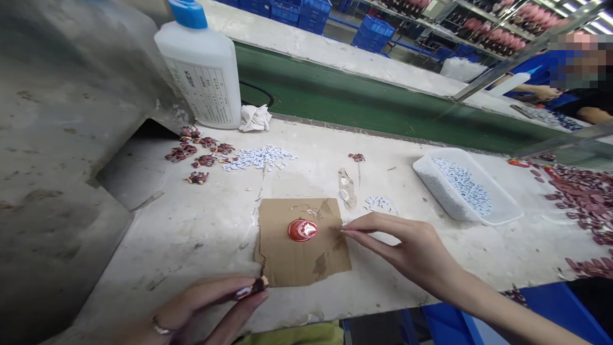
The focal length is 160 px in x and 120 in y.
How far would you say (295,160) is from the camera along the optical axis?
0.294m

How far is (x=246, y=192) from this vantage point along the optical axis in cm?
23.6

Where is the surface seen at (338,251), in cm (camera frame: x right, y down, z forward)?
(4.6, 14.9, 22.2)

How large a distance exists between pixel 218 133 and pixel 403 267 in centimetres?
36.0

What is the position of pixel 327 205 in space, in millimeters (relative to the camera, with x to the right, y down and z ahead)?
(34, 71, 259)

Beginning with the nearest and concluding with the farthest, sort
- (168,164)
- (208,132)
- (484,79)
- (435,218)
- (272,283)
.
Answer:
1. (272,283)
2. (168,164)
3. (208,132)
4. (435,218)
5. (484,79)

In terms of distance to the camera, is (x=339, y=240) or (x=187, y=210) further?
(x=339, y=240)

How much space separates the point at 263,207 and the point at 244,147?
14.1 cm

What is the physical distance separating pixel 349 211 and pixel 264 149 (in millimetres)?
207

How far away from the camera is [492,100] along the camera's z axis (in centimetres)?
108.1

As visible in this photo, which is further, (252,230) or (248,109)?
(248,109)

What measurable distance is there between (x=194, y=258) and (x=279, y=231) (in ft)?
0.342

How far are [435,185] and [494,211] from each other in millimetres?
155

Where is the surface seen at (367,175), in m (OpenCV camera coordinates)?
(0.125, 0.008, 0.328)

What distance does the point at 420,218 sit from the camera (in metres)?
0.306

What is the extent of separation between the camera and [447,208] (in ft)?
1.080

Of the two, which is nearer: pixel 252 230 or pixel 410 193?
pixel 252 230

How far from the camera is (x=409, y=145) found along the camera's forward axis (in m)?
0.435

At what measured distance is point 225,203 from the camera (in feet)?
0.716

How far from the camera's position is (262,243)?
0.657ft

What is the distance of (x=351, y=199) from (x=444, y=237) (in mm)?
204

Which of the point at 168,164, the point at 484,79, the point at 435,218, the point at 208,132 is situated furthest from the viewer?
the point at 484,79

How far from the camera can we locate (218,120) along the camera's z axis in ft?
0.849
